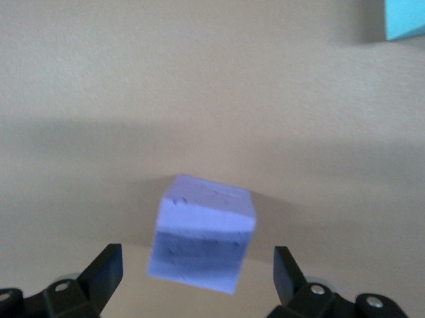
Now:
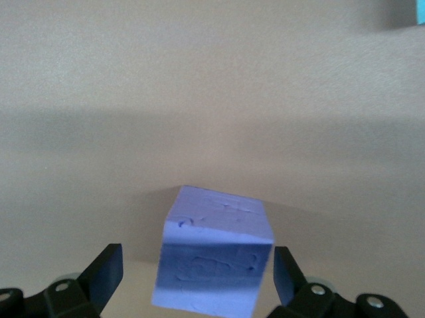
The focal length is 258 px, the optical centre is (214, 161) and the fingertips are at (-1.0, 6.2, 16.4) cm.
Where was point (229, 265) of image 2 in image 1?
[217, 241]
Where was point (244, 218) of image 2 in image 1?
[232, 201]
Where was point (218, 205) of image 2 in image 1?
[210, 190]
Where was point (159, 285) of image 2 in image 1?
[154, 258]
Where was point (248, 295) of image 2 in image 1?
[232, 269]
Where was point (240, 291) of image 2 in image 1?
[226, 265]
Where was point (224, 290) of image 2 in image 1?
[212, 264]
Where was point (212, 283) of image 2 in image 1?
[201, 257]
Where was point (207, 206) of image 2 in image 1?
[200, 190]
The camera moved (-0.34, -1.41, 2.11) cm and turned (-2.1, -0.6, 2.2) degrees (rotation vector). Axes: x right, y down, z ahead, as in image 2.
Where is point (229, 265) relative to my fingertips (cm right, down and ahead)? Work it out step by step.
In image 1: (217, 241)
Lens distortion: small
Without the rotation = (217, 241) rotated by (2.1, 0.6, -2.2) degrees = (223, 231)
Shift in y = 231 - 265 = -34 px
Pixels from centre = 231 - 161 = 70 px
Depth = (focal length · move down - pixels from centre · move ahead) / shift = (258 · (-1.41) - 70 · 2.11) / (-34) = (-363.78 - 147.7) / (-34) = -511.48 / (-34) = 15.0 cm
Right of the camera = (x - centre x) · depth / focal length = (229 - 214) · 15.0 / 258 = 0.9 cm
Down from the camera = (y - centre y) · depth / focal length = (265 - 161) · 15.0 / 258 = 6.0 cm
Offset = (right, down, depth) - fingertips = (0.9, 6.0, 15.0) - (-1.0, 6.2, 16.4) = (1.9, -0.2, -1.4) cm
Between the fingers? yes
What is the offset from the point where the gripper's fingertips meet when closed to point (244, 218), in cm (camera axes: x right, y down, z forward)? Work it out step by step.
In image 1: (232, 201)
Lens distortion: small
Without the rotation = (232, 201) rotated by (2.1, 0.6, -2.2) degrees = (236, 191)
Shift in y = 191 - 218 = -27 px
Pixels from centre = 191 - 161 = 30 px
Depth = (focal length · move down - pixels from centre · move ahead) / shift = (258 · (-1.41) - 30 · 2.11) / (-27) = (-363.78 - 63.3) / (-27) = -427.08 / (-27) = 15.8 cm
Right of the camera = (x - centre x) · depth / focal length = (244 - 214) · 15.8 / 258 = 1.8 cm
Down from the camera = (y - centre y) · depth / focal length = (218 - 161) · 15.8 / 258 = 3.5 cm
Offset = (right, down, depth) - fingertips = (1.8, 3.5, 15.8) - (-1.0, 6.2, 16.4) = (2.8, -2.7, -0.6) cm
Between the fingers? no
